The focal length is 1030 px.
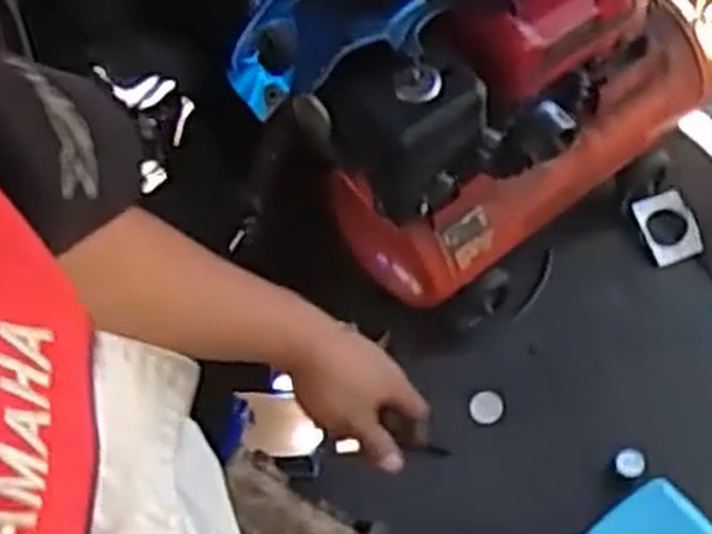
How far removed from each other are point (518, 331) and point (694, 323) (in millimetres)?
306

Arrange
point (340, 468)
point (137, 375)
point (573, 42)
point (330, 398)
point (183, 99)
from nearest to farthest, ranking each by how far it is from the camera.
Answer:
point (137, 375)
point (330, 398)
point (573, 42)
point (183, 99)
point (340, 468)

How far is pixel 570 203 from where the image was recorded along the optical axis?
1.66m

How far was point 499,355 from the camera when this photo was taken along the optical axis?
169.5 centimetres

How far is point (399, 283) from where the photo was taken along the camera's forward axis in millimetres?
1592

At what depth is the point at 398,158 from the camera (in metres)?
1.04

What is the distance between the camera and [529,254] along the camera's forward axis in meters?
1.72

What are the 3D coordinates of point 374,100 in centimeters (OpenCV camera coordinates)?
(1.8, -16.4, 101.9)

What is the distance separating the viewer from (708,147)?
1.80 m

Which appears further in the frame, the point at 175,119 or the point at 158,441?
the point at 175,119

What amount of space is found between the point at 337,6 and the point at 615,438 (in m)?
0.89

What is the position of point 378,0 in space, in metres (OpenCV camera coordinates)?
(0.024, -0.285, 1.104)

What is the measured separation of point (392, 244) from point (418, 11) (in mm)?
533

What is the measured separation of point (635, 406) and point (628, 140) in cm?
42.9

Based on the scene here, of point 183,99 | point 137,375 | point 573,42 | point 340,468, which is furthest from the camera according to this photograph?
point 340,468

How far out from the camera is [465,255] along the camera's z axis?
148.4cm

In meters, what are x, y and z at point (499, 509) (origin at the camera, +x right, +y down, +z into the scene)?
(0.227, 0.383, 1.620)

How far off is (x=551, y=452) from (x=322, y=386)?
3.399 ft

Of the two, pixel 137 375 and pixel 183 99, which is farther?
pixel 183 99

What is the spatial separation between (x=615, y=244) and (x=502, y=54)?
2.324 ft

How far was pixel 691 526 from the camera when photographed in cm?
138.2

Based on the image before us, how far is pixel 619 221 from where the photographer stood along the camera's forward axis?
1725mm
